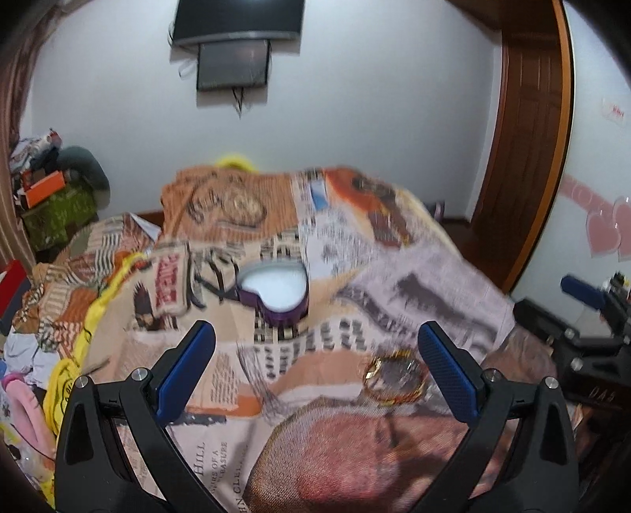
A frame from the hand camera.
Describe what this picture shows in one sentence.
A gripper with black jaws and blue pads reaches over a bed with a printed cover, where a heart-shaped container and some gold-coloured rings lie, with a screen on the wall behind.
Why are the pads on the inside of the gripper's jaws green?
They're blue, not green.
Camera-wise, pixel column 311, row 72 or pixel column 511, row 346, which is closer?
The nearer one is pixel column 511, row 346.
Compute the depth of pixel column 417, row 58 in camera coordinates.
It's roughly 115.1 cm from the lens.
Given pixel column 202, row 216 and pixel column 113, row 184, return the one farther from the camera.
Pixel column 113, row 184 is more distant.
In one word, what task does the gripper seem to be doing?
Grasping
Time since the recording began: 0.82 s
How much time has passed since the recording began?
0.82 s
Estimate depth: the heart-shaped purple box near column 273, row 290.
It's roughly 31.1 cm from the lens.
